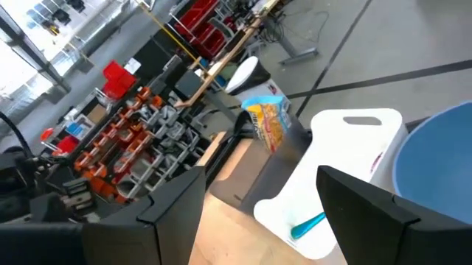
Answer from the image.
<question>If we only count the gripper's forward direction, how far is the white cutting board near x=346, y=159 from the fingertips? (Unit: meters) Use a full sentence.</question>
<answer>In the pointing direction, the distance still to close between the jaws and the white cutting board near x=346, y=159 is 0.243 m.</answer>
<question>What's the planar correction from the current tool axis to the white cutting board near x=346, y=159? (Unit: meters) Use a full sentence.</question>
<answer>The alignment correction needed for the white cutting board near x=346, y=159 in the gripper's own frame is 0.163 m to the right and 0.114 m down.</answer>
